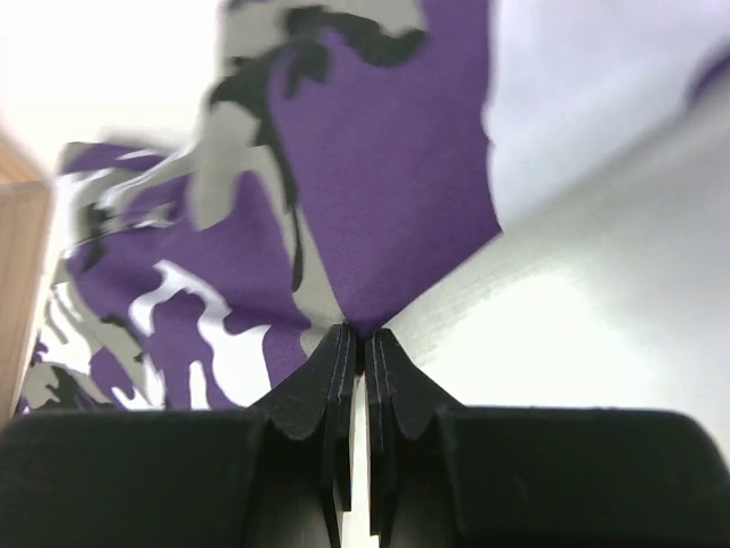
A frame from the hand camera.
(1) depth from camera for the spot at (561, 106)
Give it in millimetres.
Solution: Approximately 211 millimetres
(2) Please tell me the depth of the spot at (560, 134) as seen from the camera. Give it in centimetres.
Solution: Approximately 21.6 centimetres
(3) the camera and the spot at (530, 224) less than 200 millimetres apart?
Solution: No
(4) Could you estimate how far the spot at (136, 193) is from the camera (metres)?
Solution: Approximately 0.354 metres
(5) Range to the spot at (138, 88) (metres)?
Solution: Approximately 0.340 metres
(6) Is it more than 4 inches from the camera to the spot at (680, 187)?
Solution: Yes
